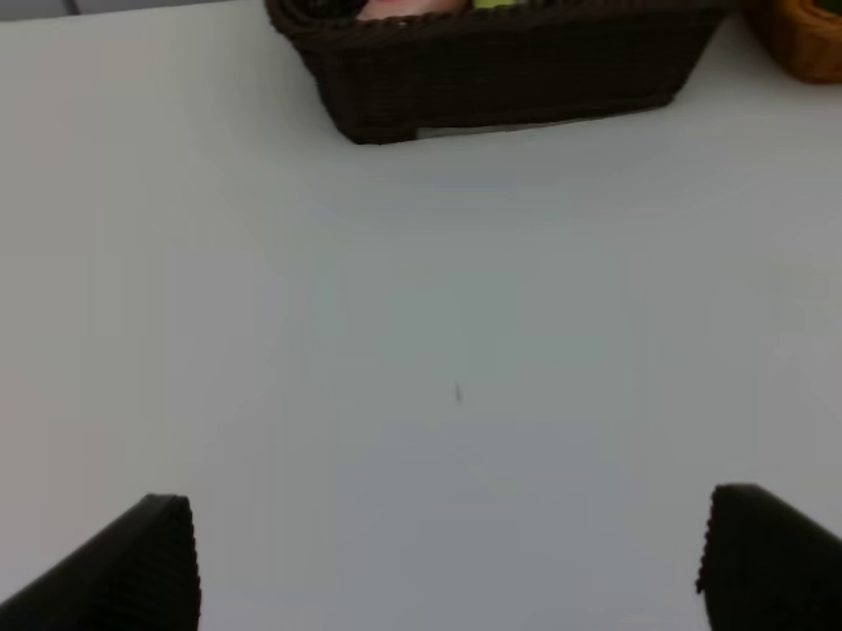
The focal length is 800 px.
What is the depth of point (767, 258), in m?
0.473
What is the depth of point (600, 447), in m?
0.400
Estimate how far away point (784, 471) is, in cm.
39.2
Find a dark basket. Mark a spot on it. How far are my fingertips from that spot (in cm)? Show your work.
Where the fingertips would meet: at (449, 514), depth ≈ 12.4 cm
Dark basket: at (500, 79), depth ≈ 49.5 cm
Forward = object depth - fingertip depth = 49.5 - 12.4 = 37.1 cm
Right of the fingertips ≈ 4.2 cm
Down from the fingertips ≈ -17.9 cm
Total distance = √(forward² + right² + down²) = √(37.1² + 4.2² + (-17.9)²) = 41.4 cm
